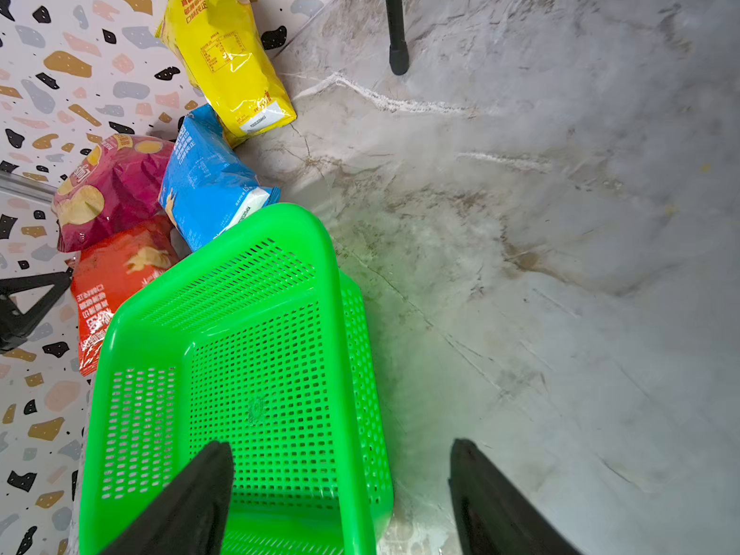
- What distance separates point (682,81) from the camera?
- 20.3 cm
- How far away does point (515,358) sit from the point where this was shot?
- 22.1 cm
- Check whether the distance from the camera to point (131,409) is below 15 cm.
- no
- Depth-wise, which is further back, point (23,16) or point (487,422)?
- point (23,16)
